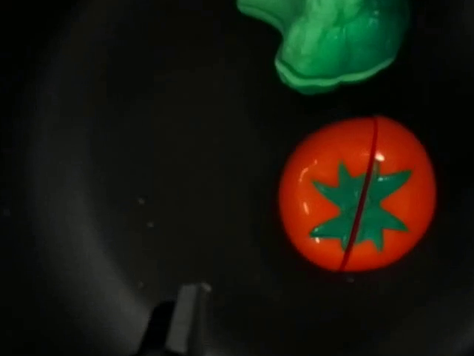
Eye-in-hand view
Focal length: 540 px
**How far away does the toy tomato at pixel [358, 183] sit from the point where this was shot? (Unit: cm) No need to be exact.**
roughly 19 cm

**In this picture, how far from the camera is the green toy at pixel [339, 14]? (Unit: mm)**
roughly 174 mm

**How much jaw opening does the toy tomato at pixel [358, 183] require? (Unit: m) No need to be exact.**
roughly 0.06 m

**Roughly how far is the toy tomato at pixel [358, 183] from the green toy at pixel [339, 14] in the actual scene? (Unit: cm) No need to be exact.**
roughly 6 cm

